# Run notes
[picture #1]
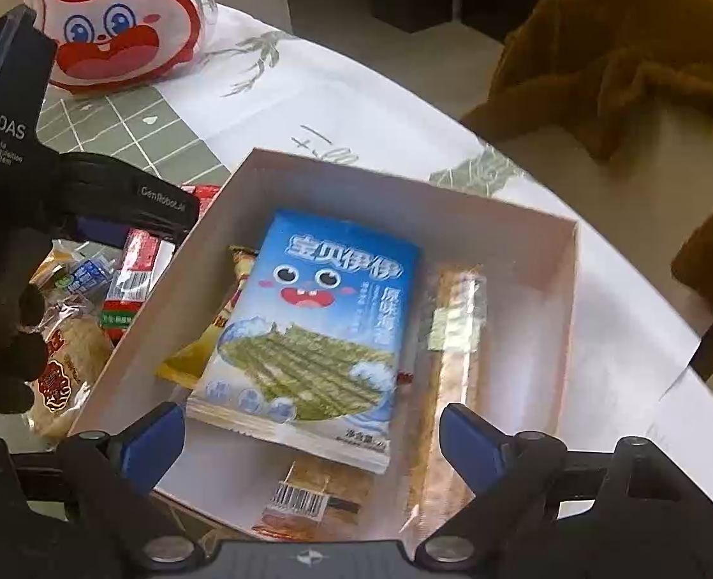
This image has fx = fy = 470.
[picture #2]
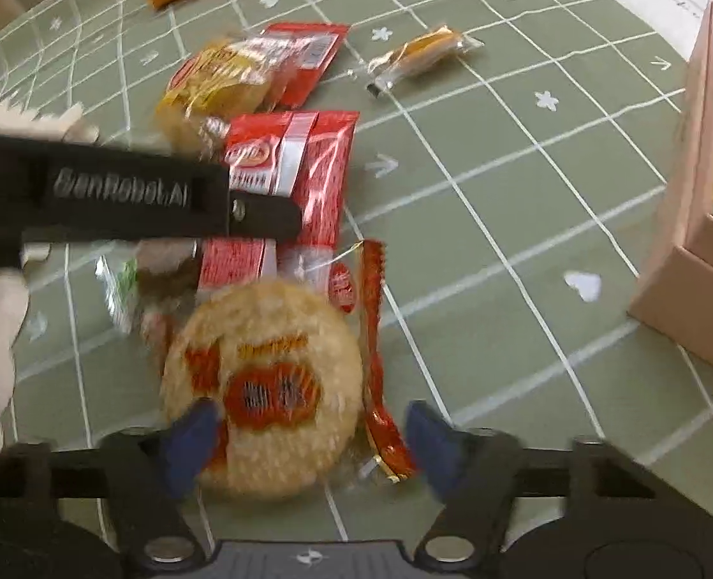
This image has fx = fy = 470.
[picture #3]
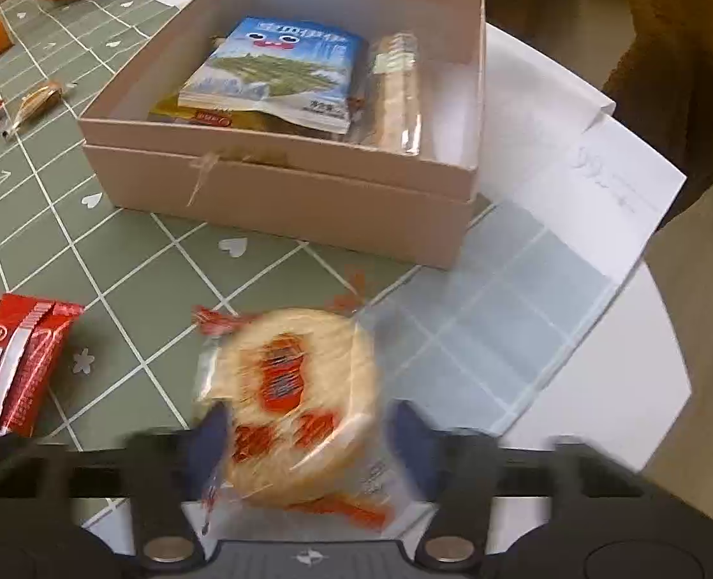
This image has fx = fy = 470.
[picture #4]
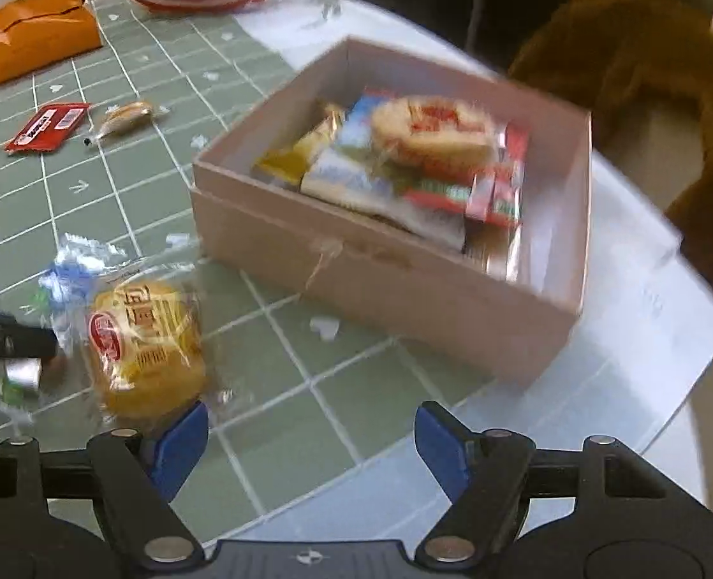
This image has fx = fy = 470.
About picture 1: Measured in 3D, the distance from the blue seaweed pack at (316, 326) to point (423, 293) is 73mm.
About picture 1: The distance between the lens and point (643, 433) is 231mm.
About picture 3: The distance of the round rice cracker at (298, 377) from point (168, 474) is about 70mm.
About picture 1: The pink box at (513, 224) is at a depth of 251mm.
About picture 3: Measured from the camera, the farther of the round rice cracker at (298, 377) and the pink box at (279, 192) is the pink box.
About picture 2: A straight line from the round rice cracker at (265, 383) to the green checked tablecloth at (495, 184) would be 135mm long.
